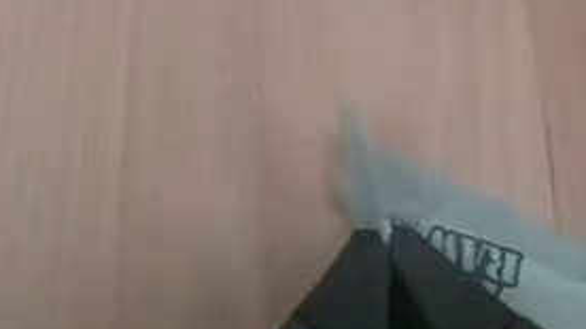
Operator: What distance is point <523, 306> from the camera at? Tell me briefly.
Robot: Roughly 104 millimetres from the viewpoint.
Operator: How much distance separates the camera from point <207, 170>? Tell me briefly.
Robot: Somewhere near 110 millimetres.
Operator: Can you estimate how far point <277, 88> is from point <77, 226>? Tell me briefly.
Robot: Straight line: 38 millimetres.
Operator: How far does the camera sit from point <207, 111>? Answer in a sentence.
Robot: I'd say 112 millimetres.
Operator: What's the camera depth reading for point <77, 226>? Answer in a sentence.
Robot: I'd estimate 109 millimetres.
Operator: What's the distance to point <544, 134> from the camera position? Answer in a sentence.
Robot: The depth is 110 millimetres.
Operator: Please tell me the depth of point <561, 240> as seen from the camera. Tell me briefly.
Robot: Depth: 106 millimetres.
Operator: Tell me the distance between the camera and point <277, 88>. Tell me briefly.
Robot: 112 millimetres.
